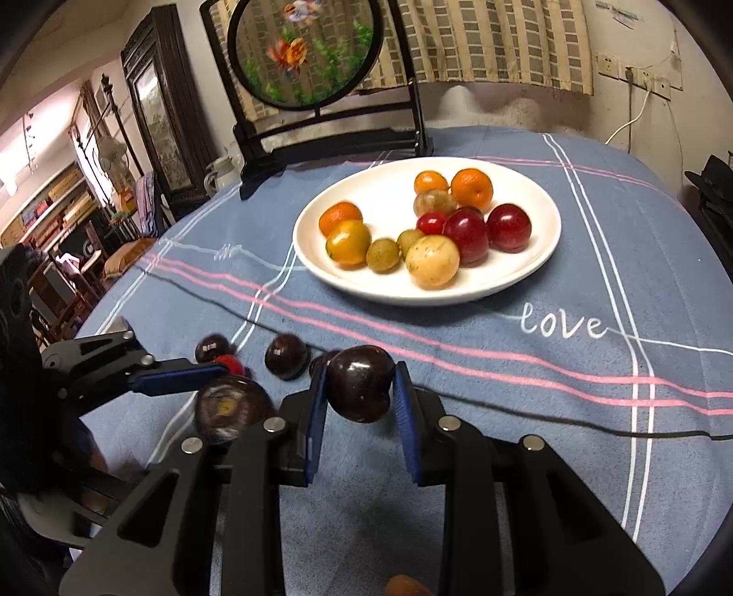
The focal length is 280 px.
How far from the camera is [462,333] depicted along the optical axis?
7.06 inches

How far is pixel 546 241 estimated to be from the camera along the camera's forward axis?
0.186m

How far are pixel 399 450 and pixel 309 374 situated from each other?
80 mm

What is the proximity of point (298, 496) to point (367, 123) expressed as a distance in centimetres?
119.2

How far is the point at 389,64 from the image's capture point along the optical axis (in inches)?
25.53

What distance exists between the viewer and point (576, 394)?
121mm

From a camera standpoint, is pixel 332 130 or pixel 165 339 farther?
pixel 332 130

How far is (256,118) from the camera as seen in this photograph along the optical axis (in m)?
1.068

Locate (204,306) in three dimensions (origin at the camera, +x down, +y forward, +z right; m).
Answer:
(0.008, 0.271, -0.171)

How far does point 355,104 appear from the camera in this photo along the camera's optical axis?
898 mm

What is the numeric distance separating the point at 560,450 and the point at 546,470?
84 millimetres

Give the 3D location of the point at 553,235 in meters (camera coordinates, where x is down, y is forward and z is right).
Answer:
(-0.050, 0.181, 0.150)

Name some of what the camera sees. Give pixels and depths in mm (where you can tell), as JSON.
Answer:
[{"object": "white oval plate", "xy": [526, 193], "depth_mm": 243}, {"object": "blue-clothed tabletop", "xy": [526, 412], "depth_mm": 129}, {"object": "loose dark plums", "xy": [287, 355], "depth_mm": 178}, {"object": "pale yellow fruit", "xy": [432, 261], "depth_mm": 185}, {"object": "glossy dark plum", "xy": [360, 383], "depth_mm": 106}, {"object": "small red fruit", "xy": [228, 364]}]

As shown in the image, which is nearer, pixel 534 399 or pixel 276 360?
pixel 534 399

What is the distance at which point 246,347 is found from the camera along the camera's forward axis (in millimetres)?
220

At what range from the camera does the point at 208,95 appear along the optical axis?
3.517 feet

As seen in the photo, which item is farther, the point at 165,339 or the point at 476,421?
the point at 165,339

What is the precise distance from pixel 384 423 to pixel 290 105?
19.94 inches
